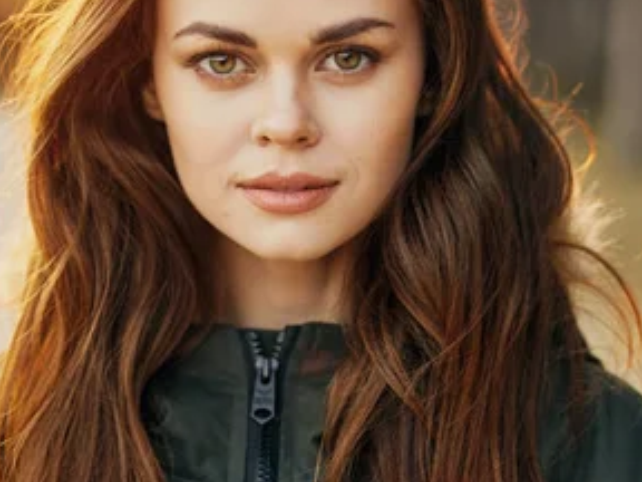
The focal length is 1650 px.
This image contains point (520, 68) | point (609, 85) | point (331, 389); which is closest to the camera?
point (331, 389)

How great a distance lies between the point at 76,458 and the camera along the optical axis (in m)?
2.10

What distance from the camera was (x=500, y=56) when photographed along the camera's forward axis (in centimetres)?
231

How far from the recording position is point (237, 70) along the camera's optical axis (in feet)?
6.62

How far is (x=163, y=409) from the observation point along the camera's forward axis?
2.12 m

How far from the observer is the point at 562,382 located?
213 centimetres

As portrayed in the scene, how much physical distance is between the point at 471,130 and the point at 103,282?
0.53 meters

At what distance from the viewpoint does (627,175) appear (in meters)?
14.3

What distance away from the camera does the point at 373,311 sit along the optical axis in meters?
2.15

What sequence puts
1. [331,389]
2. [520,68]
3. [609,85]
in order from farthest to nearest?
1. [609,85]
2. [520,68]
3. [331,389]

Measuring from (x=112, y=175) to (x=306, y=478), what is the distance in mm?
503

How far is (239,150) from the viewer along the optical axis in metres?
2.02

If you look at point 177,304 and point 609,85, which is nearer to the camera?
point 177,304

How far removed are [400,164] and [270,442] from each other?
39 centimetres

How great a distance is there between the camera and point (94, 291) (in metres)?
2.20

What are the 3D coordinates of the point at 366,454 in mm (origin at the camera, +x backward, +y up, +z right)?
(-2076, -266, 57)

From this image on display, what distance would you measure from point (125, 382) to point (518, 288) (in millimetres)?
516

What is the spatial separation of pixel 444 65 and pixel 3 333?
33.9 inches

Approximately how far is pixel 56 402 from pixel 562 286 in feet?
2.26

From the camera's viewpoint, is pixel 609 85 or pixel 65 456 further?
pixel 609 85

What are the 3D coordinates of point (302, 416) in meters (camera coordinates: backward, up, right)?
(-2.08, -0.22, -0.02)

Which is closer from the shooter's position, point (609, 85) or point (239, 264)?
point (239, 264)

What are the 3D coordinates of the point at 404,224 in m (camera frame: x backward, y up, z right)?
(-2.15, 0.02, 0.11)
